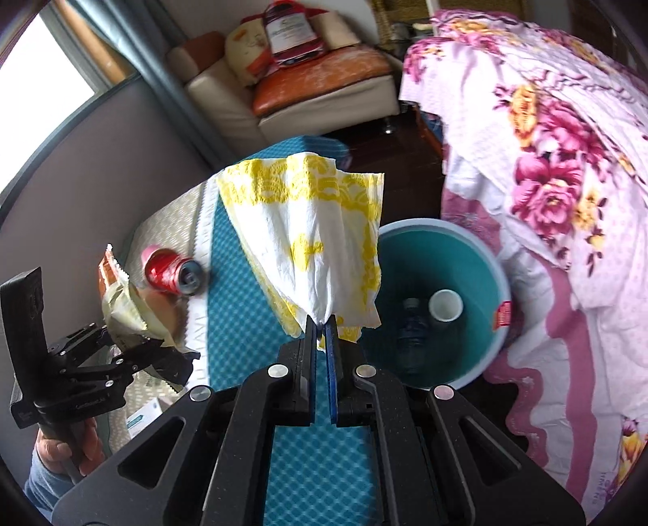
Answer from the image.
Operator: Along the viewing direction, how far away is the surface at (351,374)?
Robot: 79mm
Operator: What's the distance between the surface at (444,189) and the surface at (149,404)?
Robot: 659mm
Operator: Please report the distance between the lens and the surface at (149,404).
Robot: 247mm
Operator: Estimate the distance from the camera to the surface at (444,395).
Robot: 62mm
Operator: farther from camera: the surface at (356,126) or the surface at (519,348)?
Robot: The surface at (356,126)
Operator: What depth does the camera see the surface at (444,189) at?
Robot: 468mm
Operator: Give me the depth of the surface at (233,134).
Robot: 994mm
